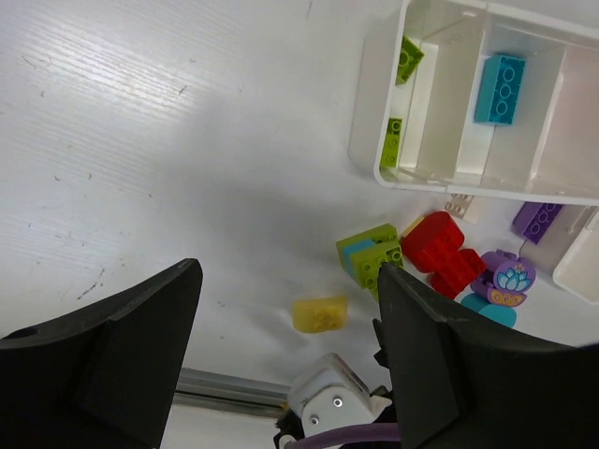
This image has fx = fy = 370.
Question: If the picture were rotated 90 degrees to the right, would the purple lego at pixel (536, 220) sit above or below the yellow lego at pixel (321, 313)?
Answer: below

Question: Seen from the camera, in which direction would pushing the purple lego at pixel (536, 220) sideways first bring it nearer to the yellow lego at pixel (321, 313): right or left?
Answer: left

